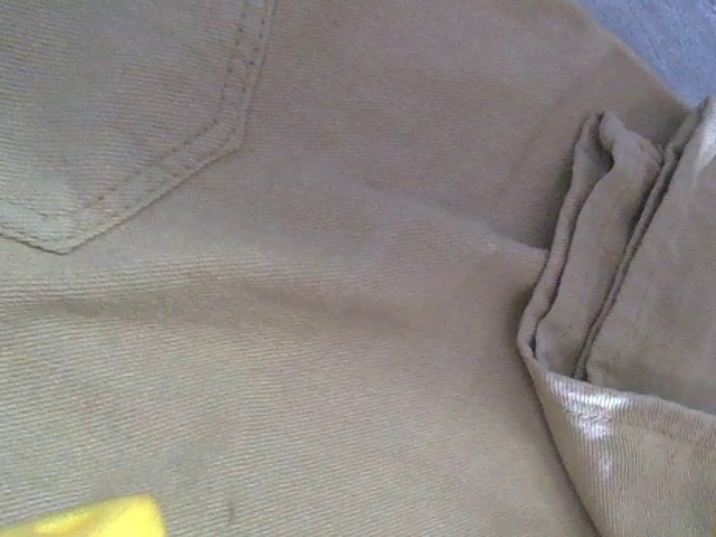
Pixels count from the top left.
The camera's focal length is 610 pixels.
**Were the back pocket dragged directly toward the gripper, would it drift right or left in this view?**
right

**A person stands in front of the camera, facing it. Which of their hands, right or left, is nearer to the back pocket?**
right

